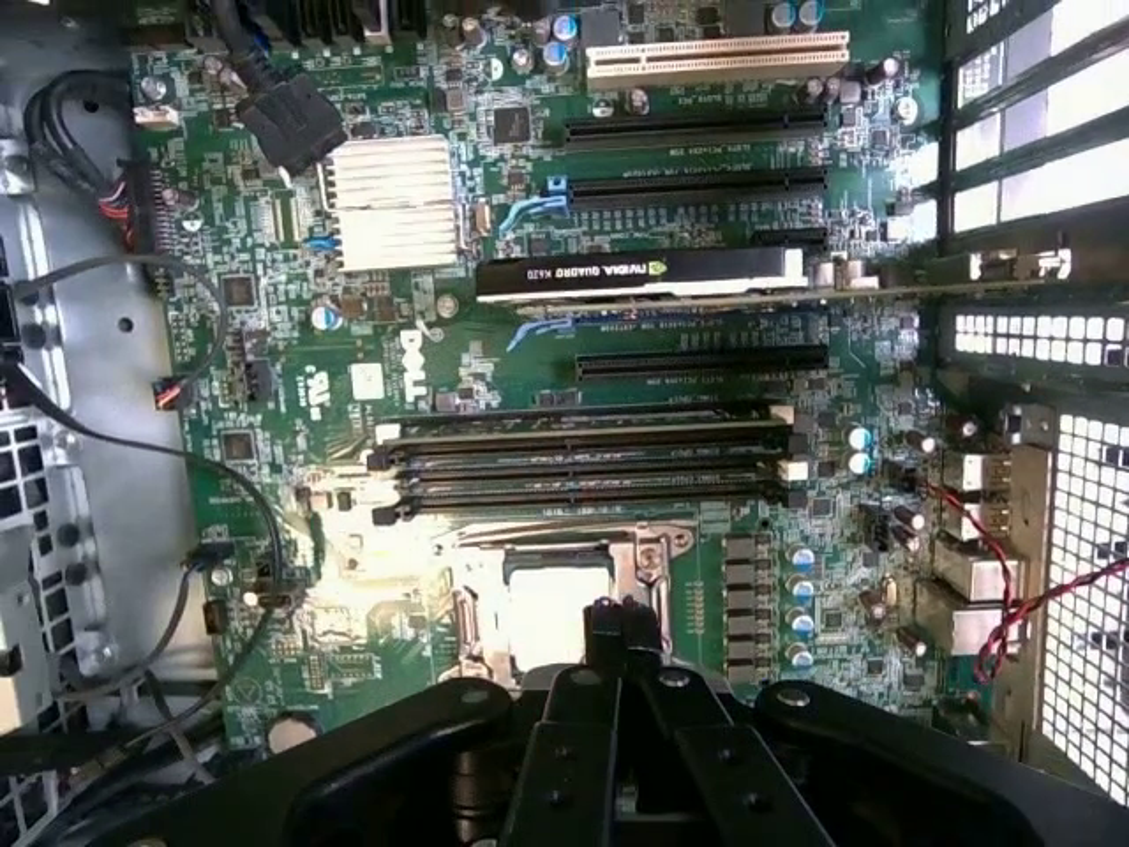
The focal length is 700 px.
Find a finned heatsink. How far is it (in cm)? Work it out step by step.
Pixel: (390, 198)
Endpoints: (385, 140), (394, 267)
Apparent size = sqrt((394 - 385)**2 + (267 - 140)**2) = 127 px
True size ~ 4.3 cm
Distance from the camera = focal length * true size / apparent size = 700 * 4.3 / 127 = 23.7 cm
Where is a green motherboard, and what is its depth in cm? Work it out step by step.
Pixel: (358, 352)
Endpoints: (199, 385), (918, 351)
Apparent size = sqrt((918 - 199)**2 + (385 - 351)**2) = 720 px
True size ~ 27.2 cm
Distance from the camera = focal length * true size / apparent size = 700 * 27.2 / 720 = 26.4 cm
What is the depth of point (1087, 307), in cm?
17.7
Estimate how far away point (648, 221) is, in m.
0.250
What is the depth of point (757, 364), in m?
0.248
